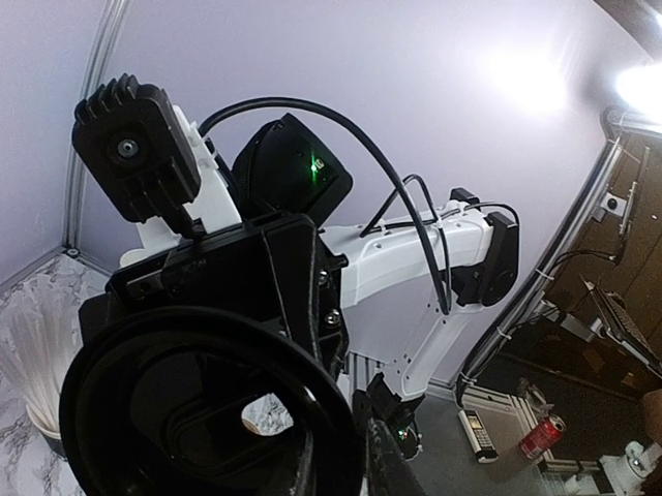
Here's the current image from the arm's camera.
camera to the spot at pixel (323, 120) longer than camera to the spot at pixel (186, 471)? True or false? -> true
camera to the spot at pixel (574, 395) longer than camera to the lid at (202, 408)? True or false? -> true
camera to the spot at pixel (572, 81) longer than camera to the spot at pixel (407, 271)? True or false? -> true
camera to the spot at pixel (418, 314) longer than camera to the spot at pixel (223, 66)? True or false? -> true
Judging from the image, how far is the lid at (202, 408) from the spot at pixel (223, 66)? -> 0.619m
